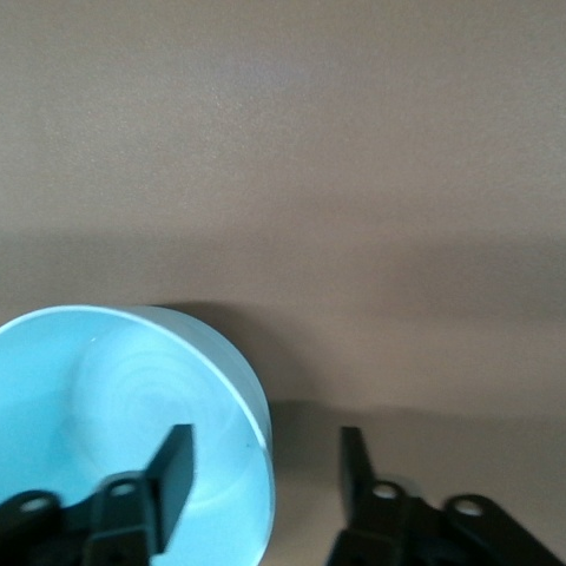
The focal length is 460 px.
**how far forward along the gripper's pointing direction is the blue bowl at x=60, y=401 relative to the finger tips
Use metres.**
0.030 metres

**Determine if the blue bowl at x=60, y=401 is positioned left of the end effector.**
yes

